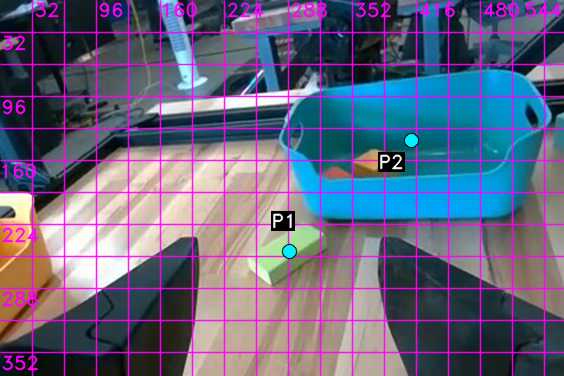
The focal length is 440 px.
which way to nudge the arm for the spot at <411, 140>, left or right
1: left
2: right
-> 2: right
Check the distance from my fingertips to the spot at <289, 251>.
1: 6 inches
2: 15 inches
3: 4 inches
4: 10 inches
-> 4: 10 inches
